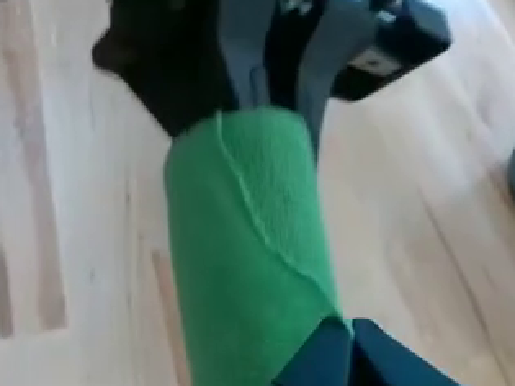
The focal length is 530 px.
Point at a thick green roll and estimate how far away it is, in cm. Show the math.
Location: (246, 221)
Edge pixels: (178, 285), (329, 260)
Size in pixels = √((329 − 178)² + (285 − 260)²) = 153 px
Physical size ≈ 4.0 cm
Distance = focal length × physical size / size in pixels = 530 × 4.0 / 153 = 13.9 cm
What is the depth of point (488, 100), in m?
0.416
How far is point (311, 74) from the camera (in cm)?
15.7
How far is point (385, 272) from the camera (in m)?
0.307
